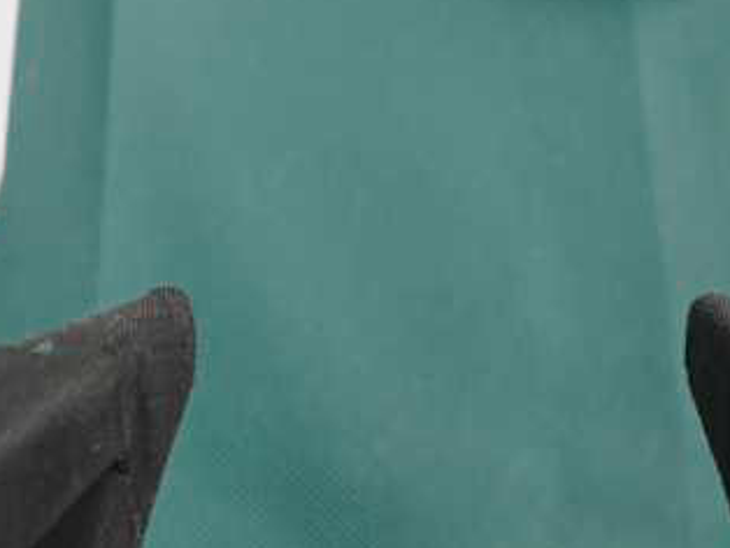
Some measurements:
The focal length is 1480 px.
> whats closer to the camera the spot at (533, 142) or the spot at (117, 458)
the spot at (117, 458)
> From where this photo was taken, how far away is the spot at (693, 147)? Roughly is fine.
~34 cm
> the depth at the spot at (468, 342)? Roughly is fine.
~31 cm
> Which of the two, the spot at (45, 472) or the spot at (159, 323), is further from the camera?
the spot at (159, 323)
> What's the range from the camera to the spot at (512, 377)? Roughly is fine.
~31 cm
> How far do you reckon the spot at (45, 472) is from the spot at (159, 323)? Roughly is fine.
~3 cm
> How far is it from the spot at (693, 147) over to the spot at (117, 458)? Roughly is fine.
~23 cm
